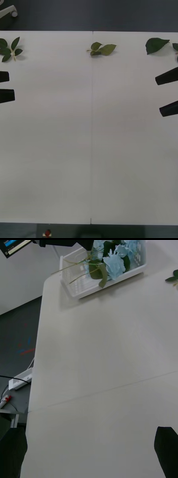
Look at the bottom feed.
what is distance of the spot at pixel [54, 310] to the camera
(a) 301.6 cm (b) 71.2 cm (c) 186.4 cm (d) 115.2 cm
b
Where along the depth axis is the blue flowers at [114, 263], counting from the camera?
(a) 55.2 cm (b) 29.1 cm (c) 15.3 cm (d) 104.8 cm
a
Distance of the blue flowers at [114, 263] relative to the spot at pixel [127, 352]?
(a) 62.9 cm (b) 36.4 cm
b
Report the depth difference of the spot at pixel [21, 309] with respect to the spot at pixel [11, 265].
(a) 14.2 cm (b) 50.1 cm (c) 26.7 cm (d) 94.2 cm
b
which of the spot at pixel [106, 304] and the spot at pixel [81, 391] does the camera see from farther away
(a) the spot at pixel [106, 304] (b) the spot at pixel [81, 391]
a
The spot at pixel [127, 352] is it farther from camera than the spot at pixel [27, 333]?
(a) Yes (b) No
b
